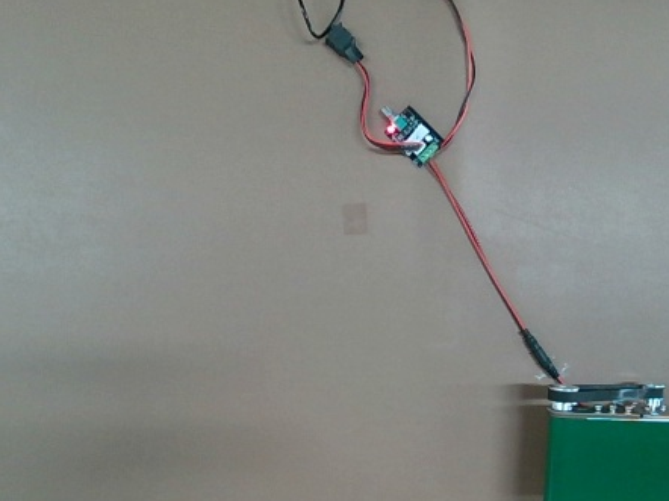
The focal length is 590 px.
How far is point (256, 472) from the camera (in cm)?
60.0
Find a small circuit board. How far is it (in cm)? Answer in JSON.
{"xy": [407, 127], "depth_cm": 55.6}
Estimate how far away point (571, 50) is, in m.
0.561
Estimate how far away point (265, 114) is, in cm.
55.9
